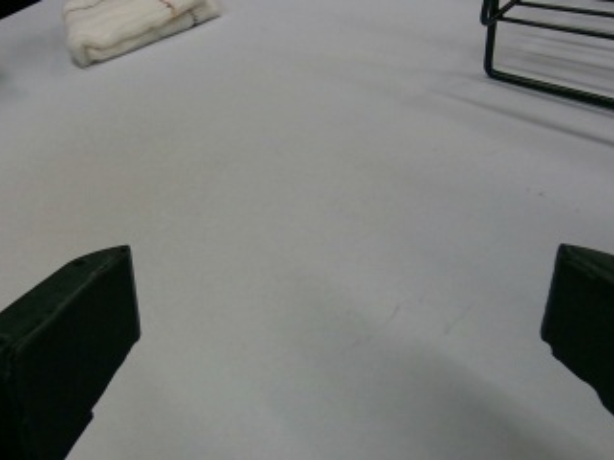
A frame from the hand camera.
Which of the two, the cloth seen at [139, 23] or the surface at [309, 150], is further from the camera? the cloth seen at [139, 23]
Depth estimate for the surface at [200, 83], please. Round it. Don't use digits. twelve inches
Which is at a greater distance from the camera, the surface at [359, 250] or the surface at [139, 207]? the surface at [139, 207]
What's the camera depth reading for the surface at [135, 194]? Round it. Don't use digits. nine inches
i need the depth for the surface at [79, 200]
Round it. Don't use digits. nine inches
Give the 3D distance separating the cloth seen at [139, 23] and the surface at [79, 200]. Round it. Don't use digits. eight inches
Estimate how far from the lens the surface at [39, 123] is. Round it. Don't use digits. twelve inches
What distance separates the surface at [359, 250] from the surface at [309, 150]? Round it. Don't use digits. three inches
